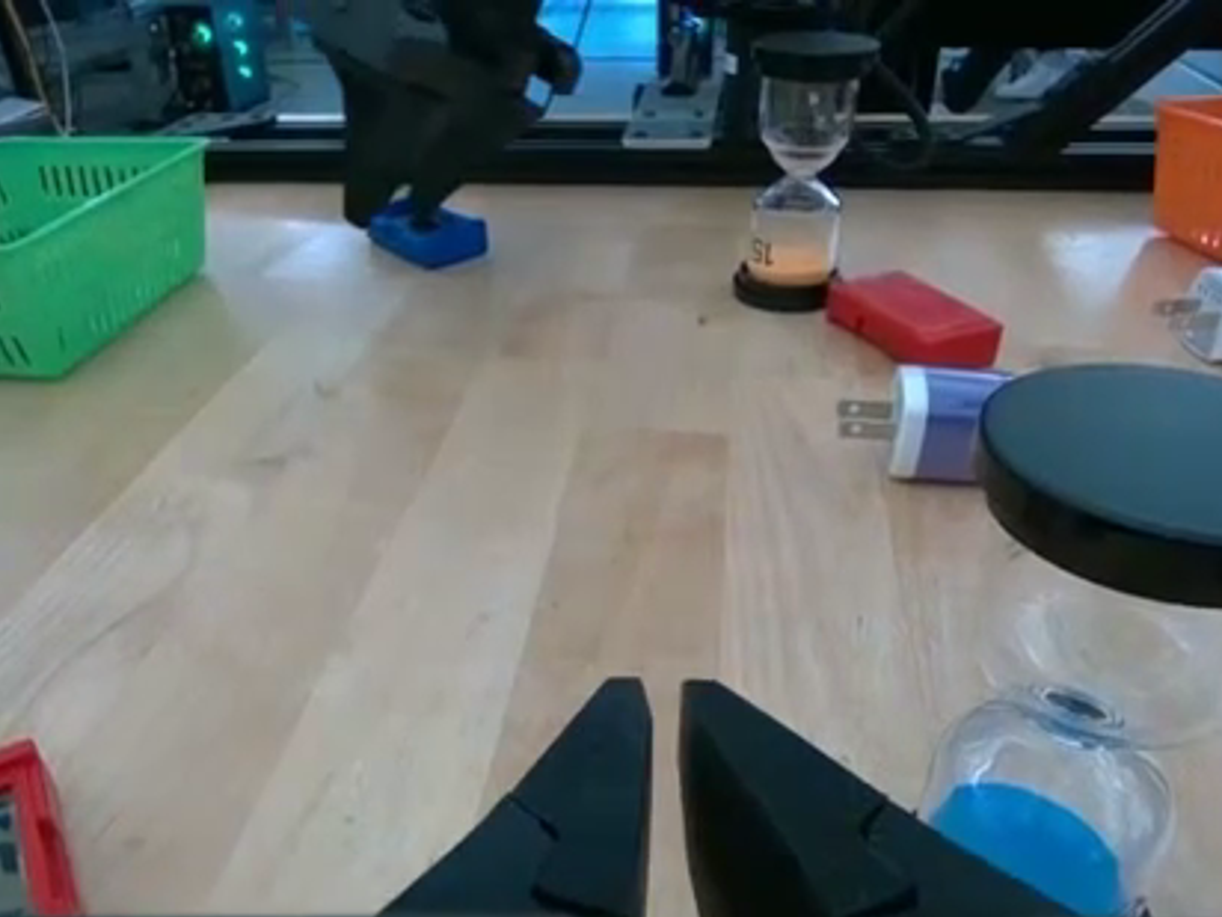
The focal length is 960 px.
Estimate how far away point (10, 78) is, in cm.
344.6
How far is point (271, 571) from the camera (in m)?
0.266
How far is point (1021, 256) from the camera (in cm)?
43.7
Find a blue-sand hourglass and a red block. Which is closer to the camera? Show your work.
Blue-sand hourglass: pixel (1190, 494), depth ≈ 10.8 cm
Red block: pixel (894, 310), depth ≈ 35.5 cm
Comparison: 10.8 < 35.5
Closer: blue-sand hourglass
